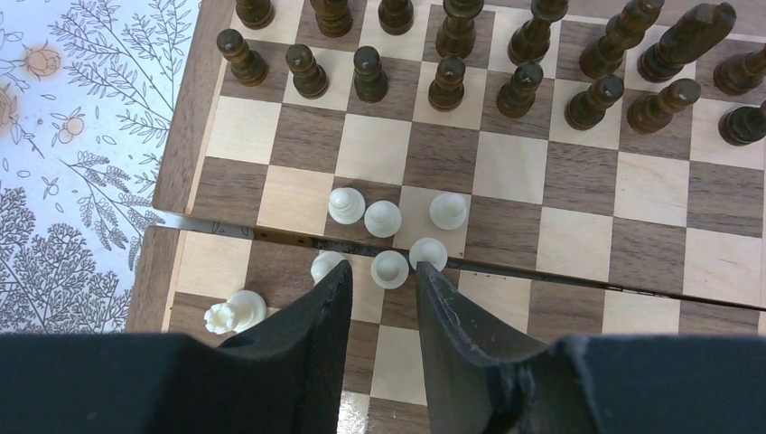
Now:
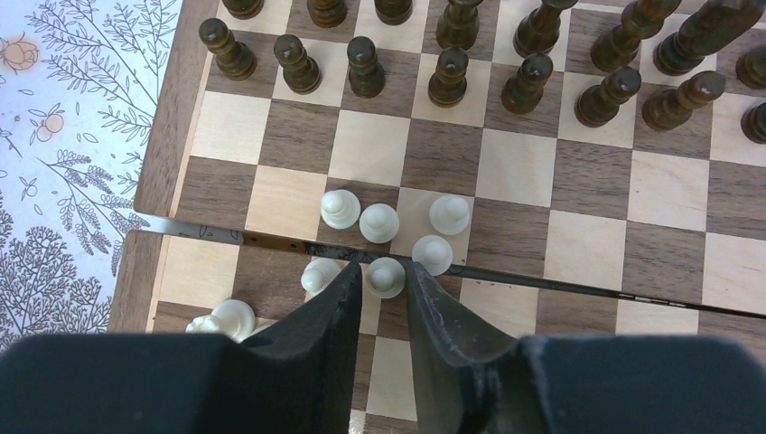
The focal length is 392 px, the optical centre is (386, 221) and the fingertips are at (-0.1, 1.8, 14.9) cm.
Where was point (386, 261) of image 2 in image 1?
[390, 254]
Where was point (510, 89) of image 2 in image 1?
[504, 94]
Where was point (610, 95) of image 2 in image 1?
[595, 100]
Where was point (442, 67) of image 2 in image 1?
[441, 74]
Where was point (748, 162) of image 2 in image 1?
[725, 162]
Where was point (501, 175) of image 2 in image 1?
[497, 175]
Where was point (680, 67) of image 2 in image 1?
[662, 74]
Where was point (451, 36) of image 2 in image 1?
[449, 46]
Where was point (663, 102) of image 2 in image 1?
[646, 107]
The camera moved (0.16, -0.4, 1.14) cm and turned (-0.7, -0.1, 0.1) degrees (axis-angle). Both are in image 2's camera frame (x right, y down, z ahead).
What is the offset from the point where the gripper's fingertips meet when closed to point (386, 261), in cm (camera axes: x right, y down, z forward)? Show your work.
Same point in image 1: (390, 254)
Lens distortion: small
Without the rotation = (390, 254) rotated by (0.7, 0.1, -0.1) degrees = (391, 249)
Parallax in y = 249 - 261 = -12 px
Pixels from centre = 249 - 221 = 28 px
Depth = (focal length · move down - pixels from centre · move ahead) / parallax = (392 · (-0.4) - 28 · 1.14) / (-12) = (-156.8 - 31.92) / (-12) = -188.72 / (-12) = 15.7 cm
Right of the camera = (x - centre x) · depth / focal length = (386 - 386) · 15.7 / 392 = 0.0 cm
Down from the camera = (y - centre y) · depth / focal length = (261 - 221) · 15.7 / 392 = 1.6 cm
From the fingertips = (right, down, depth) - fingertips = (0.0, 1.6, 15.7) - (-0.1, 1.8, 14.9) = (0.1, -0.2, 0.8) cm
Is that point where the fingertips would close? maybe
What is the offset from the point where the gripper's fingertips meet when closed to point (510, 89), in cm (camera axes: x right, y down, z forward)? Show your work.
Same point in image 1: (504, 94)
Lens distortion: small
Without the rotation = (504, 94) rotated by (0.7, 0.1, -0.1) degrees = (505, 88)
Parallax in x = 505 - 510 = -5 px, too small to triangulate
Estimated depth ≈ 15.6 cm
Right of the camera = (x - centre x) · depth / focal length = (510 - 386) · 15.6 / 392 = 4.9 cm
Down from the camera = (y - centre y) · depth / focal length = (89 - 221) · 15.6 / 392 = -5.3 cm
From the fingertips = (right, down, depth) - fingertips = (4.9, -5.3, 15.6) - (-0.1, 1.8, 14.9) = (5.0, -7.1, 0.7) cm
Is that point where the fingertips would close? no
